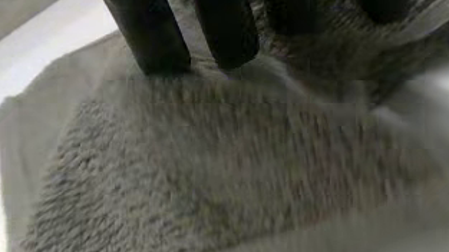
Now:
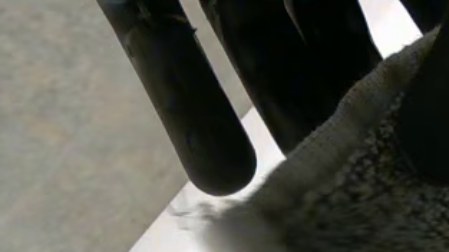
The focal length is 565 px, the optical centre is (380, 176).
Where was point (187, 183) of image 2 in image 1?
[40, 14]
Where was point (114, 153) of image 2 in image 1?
out of view
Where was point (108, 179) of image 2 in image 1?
out of view
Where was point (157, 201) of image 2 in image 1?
[2, 23]
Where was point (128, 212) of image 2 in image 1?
out of view
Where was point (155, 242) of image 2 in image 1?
out of view
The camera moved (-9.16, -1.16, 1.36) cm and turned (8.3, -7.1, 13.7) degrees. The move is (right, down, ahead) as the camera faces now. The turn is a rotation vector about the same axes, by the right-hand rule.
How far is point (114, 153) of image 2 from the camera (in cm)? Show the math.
In image 1: out of view, so can't triangulate
Depth by eye: about 62.6 cm
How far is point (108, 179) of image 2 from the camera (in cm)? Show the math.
In image 1: out of view, so can't triangulate
Depth by eye: about 62.8 cm
